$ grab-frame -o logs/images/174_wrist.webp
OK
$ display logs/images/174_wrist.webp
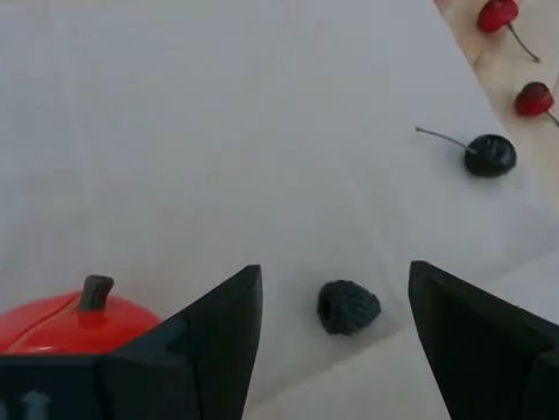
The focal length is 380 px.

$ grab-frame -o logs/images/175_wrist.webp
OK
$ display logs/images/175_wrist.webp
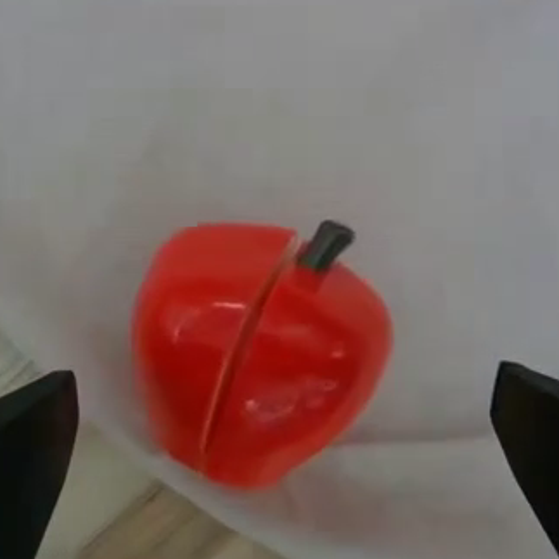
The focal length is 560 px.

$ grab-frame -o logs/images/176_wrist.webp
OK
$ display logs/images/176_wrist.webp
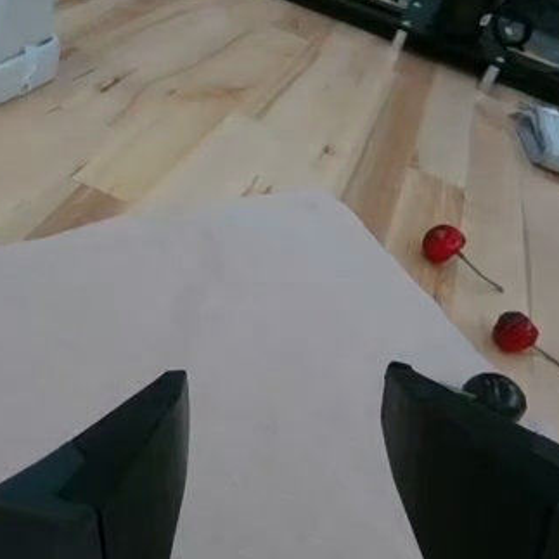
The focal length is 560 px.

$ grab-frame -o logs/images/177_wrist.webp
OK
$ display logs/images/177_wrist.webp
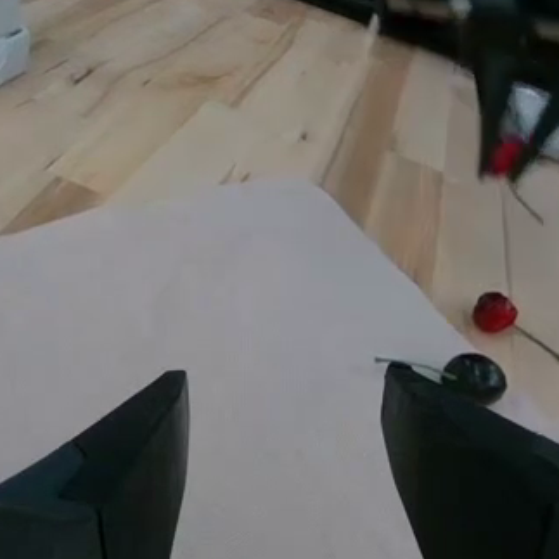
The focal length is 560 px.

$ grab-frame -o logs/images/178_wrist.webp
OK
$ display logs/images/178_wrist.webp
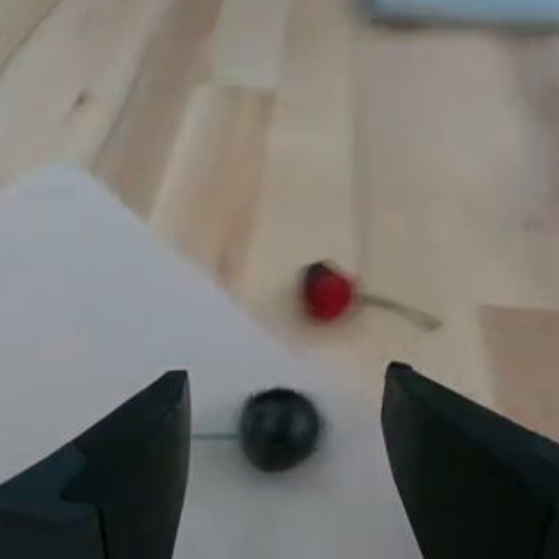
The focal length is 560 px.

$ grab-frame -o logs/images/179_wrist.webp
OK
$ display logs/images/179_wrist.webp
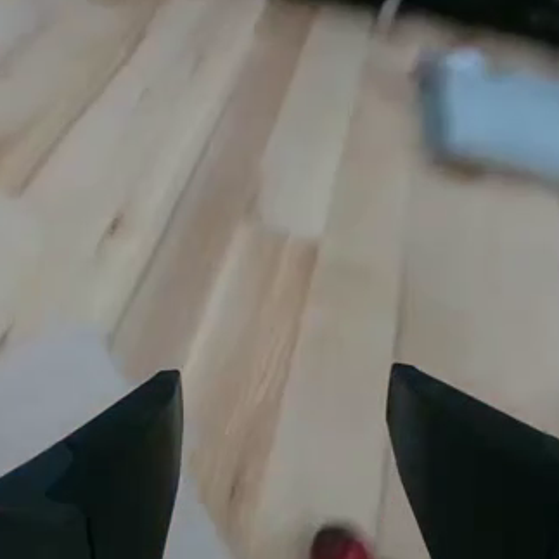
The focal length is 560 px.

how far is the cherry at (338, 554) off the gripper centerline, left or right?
right by 0.025 m

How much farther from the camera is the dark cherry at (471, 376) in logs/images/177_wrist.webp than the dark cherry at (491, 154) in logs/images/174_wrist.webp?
0.036 m

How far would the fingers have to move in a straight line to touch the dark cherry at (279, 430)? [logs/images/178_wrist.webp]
0.054 m

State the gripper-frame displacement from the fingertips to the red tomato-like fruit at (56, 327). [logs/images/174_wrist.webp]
left by 0.085 m, then down by 0.016 m, then back by 0.001 m

